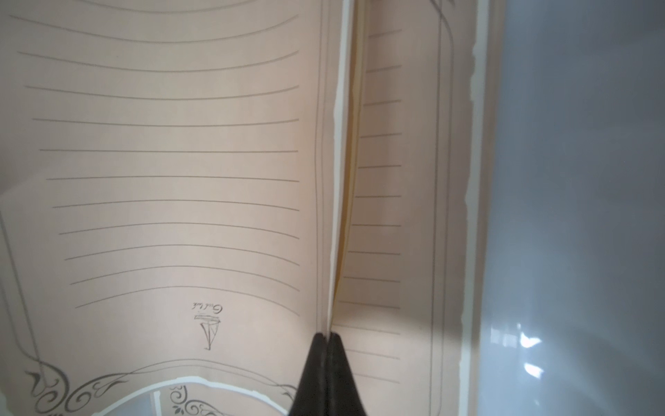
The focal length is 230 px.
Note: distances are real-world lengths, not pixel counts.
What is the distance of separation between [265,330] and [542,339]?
0.391 feet

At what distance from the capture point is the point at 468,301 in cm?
9.7

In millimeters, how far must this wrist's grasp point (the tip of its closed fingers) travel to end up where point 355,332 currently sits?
24

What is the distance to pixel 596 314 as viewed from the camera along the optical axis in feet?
0.267

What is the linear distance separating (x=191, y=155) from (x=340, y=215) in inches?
3.05

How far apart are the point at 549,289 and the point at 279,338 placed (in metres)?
0.116

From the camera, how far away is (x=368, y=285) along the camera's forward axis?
0.108 meters

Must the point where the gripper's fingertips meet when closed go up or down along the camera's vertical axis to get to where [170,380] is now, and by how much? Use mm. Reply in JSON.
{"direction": "down", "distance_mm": 45}

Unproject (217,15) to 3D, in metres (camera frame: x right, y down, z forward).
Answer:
(-0.046, -0.078, 0.101)

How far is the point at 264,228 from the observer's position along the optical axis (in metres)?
0.111

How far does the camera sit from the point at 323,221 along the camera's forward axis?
0.102 m

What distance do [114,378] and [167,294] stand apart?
0.181ft

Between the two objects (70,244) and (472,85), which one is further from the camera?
(70,244)

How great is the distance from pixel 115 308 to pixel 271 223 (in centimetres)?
9.8

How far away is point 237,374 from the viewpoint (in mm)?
131

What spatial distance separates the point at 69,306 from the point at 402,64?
0.190 metres

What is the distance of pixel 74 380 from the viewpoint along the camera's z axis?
0.123 meters

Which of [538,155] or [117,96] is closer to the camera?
[538,155]

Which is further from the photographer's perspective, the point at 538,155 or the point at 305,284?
the point at 305,284

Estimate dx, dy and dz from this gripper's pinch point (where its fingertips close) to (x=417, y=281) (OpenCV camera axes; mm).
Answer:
(40, -22, 6)

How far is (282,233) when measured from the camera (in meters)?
0.109

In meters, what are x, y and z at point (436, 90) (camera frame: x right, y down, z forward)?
(0.042, -0.042, 0.088)

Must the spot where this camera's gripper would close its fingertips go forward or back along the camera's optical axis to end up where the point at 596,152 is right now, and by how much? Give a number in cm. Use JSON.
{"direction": "back", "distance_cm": 2.1}

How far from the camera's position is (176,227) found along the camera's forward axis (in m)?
0.120

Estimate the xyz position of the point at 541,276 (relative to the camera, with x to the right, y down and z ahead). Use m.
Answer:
(0.080, 0.023, 0.086)
